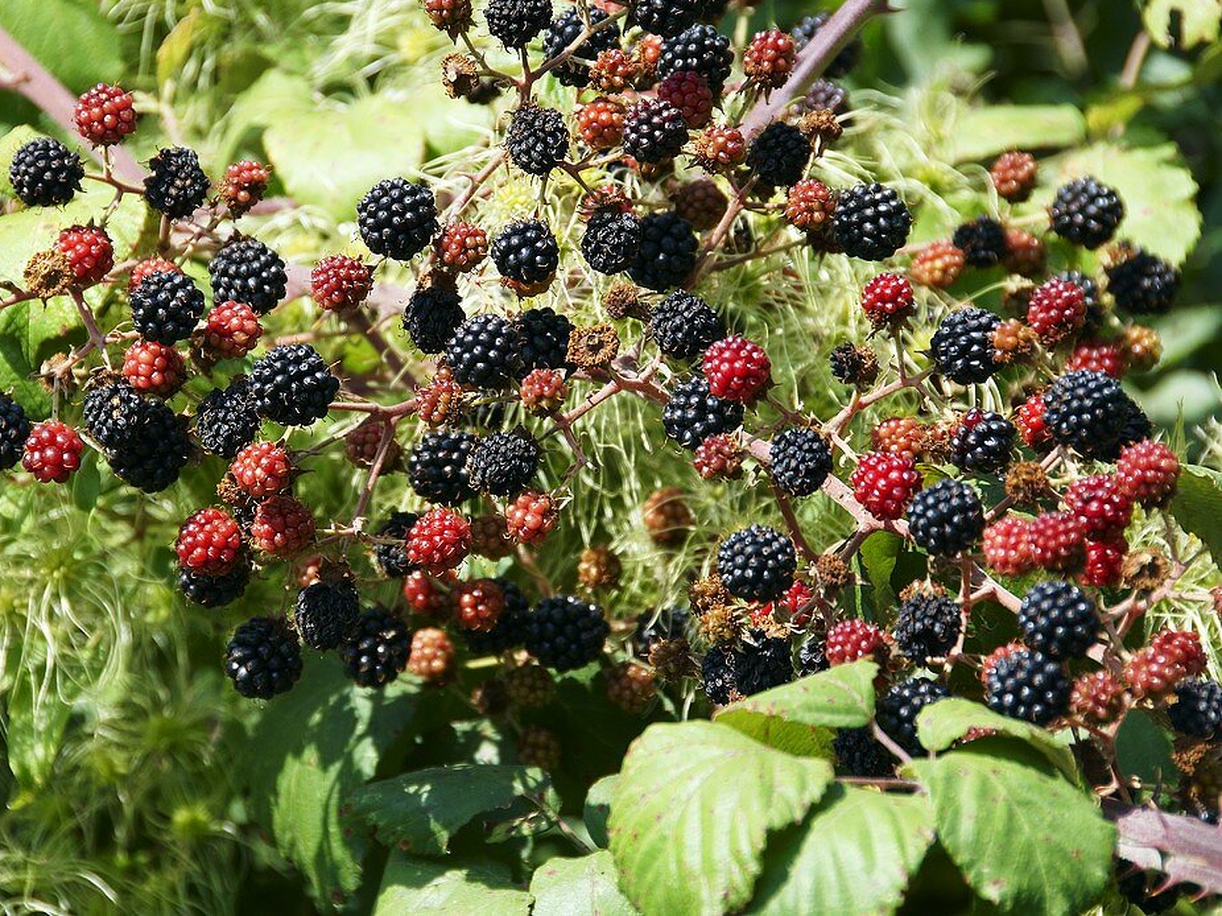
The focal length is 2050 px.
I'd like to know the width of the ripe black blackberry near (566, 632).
19 millimeters
